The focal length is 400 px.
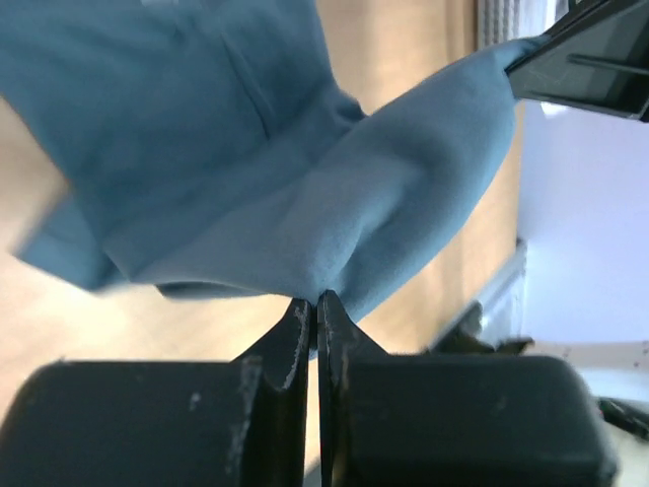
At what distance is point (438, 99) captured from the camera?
7.61 inches

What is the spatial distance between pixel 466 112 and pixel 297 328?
14.5 cm

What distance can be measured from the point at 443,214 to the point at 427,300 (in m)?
0.442

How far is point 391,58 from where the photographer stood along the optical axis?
408 millimetres

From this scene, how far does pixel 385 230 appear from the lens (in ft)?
0.536

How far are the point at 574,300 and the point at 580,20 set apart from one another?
30.05 inches

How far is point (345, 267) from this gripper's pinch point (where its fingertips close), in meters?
0.016

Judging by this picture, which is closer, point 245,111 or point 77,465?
point 77,465

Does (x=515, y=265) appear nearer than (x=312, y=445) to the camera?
No

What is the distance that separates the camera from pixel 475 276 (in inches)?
27.22

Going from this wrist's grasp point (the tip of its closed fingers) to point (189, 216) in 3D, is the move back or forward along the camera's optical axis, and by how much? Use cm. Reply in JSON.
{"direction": "forward", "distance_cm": 11.6}

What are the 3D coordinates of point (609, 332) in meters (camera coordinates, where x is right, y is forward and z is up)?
(0.578, 0.800, -0.176)

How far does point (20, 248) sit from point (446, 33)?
1.537ft

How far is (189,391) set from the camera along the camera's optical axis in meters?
0.032

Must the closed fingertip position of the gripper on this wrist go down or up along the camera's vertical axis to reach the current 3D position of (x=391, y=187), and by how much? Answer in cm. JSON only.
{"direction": "up", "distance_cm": 4.3}

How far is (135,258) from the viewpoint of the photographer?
252mm

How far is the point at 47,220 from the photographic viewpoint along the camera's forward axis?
235 mm

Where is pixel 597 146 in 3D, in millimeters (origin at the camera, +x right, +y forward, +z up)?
(451, 651, 164)

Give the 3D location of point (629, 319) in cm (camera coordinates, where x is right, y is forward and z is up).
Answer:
(58.7, 76.0, -14.2)

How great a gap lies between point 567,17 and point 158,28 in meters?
0.237

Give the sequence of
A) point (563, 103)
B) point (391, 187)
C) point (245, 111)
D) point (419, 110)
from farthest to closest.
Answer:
point (245, 111)
point (563, 103)
point (419, 110)
point (391, 187)

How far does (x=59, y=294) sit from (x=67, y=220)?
4.8cm

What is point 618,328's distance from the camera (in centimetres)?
78.4

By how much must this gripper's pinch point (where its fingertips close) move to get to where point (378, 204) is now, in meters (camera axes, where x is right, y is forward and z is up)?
(0.025, 0.011, 0.035)

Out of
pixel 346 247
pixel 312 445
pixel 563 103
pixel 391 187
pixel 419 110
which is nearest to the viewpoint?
pixel 312 445

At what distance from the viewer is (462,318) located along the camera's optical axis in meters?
0.687

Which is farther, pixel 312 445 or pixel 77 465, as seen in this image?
pixel 312 445
